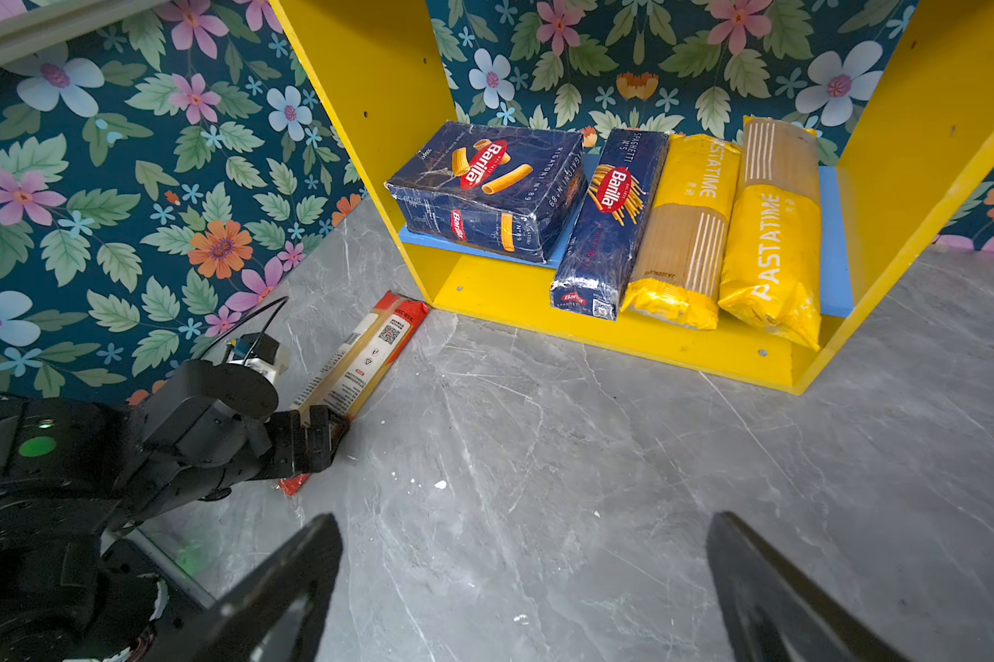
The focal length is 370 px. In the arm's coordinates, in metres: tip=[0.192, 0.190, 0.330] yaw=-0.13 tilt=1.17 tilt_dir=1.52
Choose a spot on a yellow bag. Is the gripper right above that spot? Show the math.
Yellow bag: pixel (769, 286)
Spot straight below the gripper: (585, 616)
Error right in the picture: about 0.171 m
Error up in the picture: about 0.180 m
Picture right, in the arm's axes = (cos(yaw), sin(yaw)) = (cos(-0.13), sin(-0.13)) = (0.992, -0.130)
Picture up, in the arm's axes = (-sin(yaw), cos(yaw)) = (0.130, 0.992)
Move = error right * picture right + error up * picture up = 0.171 * (0.992, -0.130) + 0.180 * (0.130, 0.992) = (0.193, 0.156) m
Target = tip + move = (0.192, 0.190) + (0.193, 0.156) = (0.385, 0.346) m
Length of the move = sqrt(0.193^2 + 0.156^2) = 0.248 m
Lined up (within 0.02 m)? 0.248 >= 0.02, so no
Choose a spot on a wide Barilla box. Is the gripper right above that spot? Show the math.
Wide Barilla box: pixel (488, 189)
Spot straight below the gripper: (585, 616)
Error right in the picture: about -0.054 m
Error up in the picture: about 0.335 m
Picture right, in the arm's axes = (cos(yaw), sin(yaw)) = (cos(-0.13), sin(-0.13)) = (0.992, -0.130)
Picture up, in the arm's axes = (-sin(yaw), cos(yaw)) = (0.130, 0.992)
Move = error right * picture right + error up * picture up = -0.054 * (0.992, -0.130) + 0.335 * (0.130, 0.992) = (-0.010, 0.339) m
Target = tip + move = (0.192, 0.190) + (-0.010, 0.339) = (0.182, 0.529) m
Length of the move = sqrt((-0.010)^2 + 0.339^2) = 0.339 m
Lined up (within 0.02 m)? 0.339 >= 0.02, so no
